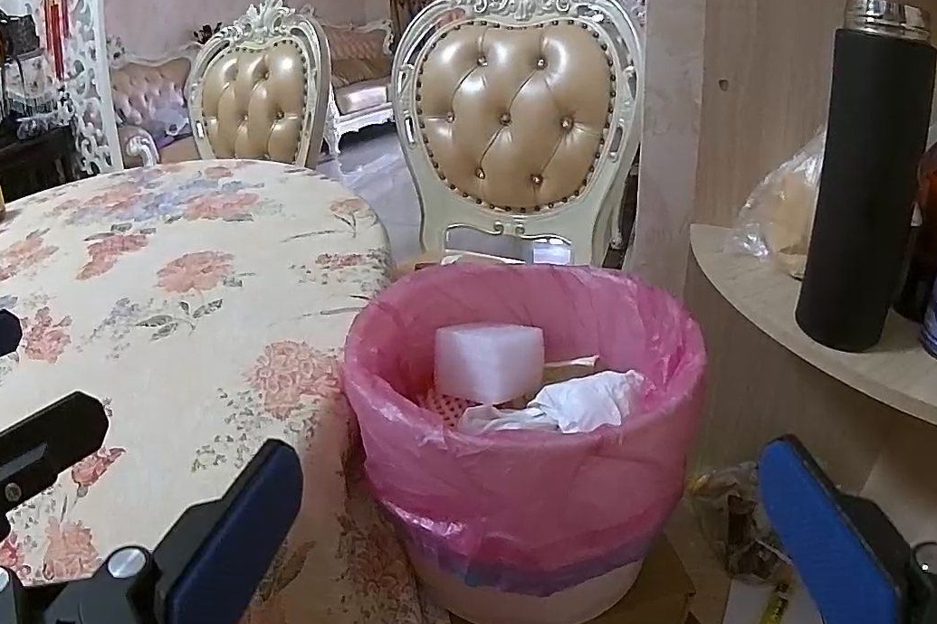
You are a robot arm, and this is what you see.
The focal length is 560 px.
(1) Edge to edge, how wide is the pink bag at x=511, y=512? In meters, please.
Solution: 0.190 m
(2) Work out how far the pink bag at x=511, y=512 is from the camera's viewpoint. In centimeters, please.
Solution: 27.0 cm
